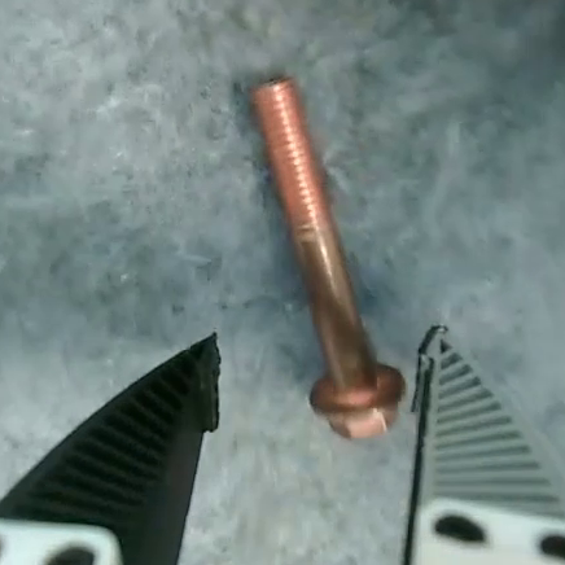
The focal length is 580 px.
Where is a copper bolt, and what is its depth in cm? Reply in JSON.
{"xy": [320, 254], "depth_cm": 11.7}
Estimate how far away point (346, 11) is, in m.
0.11
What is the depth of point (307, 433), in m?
0.14
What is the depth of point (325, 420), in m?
0.14
